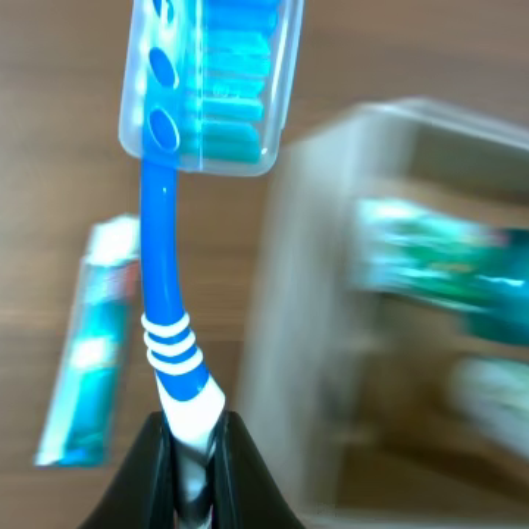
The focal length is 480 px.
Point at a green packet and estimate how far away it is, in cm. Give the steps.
Location: (74, 440)
Opposite edges: (69, 465), (128, 216)
Size in the image = sqrt((128 - 69)**2 + (465 - 216)**2) = 256 px
Real size ~ 14.9 cm
Distance from the camera = focal length * real size / size in the image = 480 * 14.9 / 256 = 27.9 cm
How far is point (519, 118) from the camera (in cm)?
33.9
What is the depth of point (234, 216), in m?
0.299
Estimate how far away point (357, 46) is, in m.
0.312
